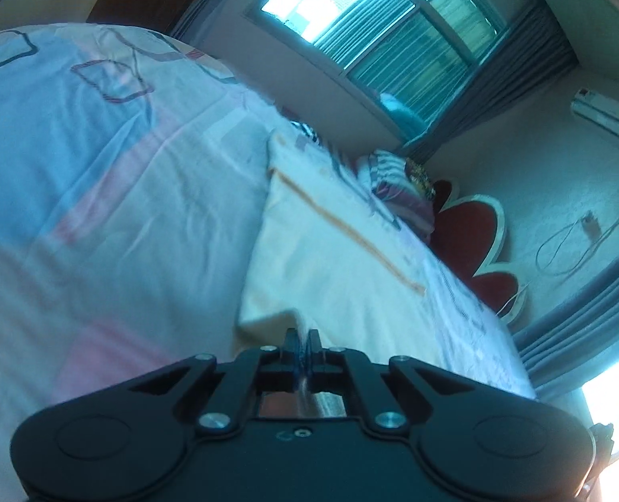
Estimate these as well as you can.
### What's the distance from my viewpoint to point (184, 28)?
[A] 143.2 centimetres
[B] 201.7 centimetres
[A] 143.2 centimetres

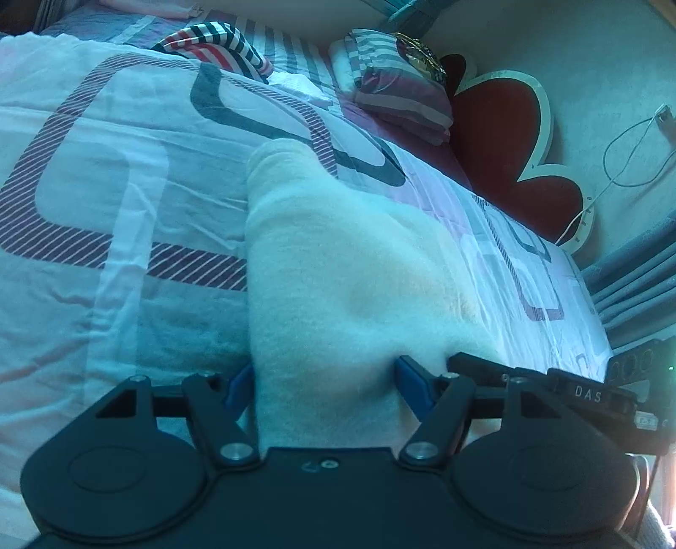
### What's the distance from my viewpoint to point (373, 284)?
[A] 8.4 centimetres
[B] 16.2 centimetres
[B] 16.2 centimetres

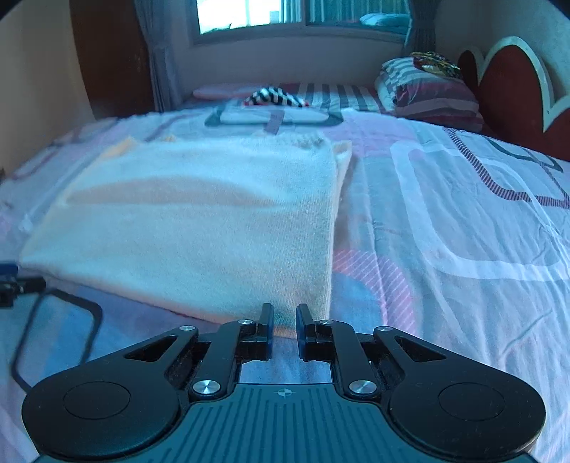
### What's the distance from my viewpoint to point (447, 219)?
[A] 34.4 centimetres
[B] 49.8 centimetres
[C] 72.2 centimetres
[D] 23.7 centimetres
[D] 23.7 centimetres

